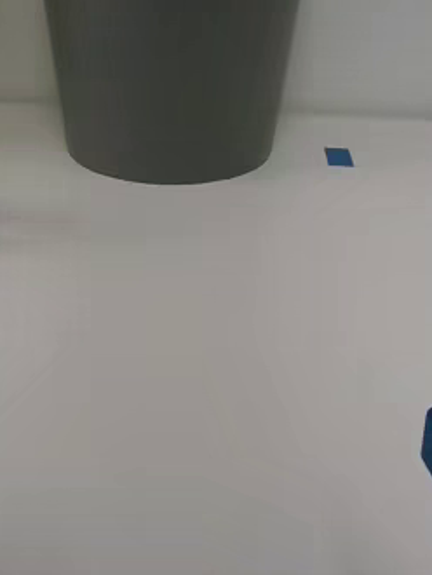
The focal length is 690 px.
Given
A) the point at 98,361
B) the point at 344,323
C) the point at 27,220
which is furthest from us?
the point at 27,220

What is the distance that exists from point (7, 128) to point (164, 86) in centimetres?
18.4

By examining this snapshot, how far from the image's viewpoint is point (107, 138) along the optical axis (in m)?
0.452

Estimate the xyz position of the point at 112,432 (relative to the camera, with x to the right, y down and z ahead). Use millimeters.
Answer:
(-40, 55, 261)

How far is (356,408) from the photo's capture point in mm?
282

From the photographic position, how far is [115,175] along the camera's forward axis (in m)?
0.466

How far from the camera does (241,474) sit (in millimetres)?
248

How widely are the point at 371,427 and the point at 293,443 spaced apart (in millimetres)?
33

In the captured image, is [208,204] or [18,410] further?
[208,204]

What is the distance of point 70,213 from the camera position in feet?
1.368

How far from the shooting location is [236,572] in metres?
0.215

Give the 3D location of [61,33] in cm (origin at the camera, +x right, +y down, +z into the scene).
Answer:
(-10.1, -16.6, 43.1)

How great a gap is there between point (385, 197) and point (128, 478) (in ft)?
0.961

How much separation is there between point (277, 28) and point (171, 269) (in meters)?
0.184

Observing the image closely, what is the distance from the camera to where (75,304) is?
0.333m

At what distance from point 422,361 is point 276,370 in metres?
0.066

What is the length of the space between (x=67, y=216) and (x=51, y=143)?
133mm

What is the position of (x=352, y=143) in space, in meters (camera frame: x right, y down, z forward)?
(0.110, -0.117, 0.552)

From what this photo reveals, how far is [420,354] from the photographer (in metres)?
0.316

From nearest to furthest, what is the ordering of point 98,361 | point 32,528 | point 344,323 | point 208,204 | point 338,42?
point 32,528 → point 98,361 → point 344,323 → point 208,204 → point 338,42

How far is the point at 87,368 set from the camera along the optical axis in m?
0.292

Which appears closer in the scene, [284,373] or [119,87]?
[284,373]

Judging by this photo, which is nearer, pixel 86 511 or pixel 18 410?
pixel 86 511
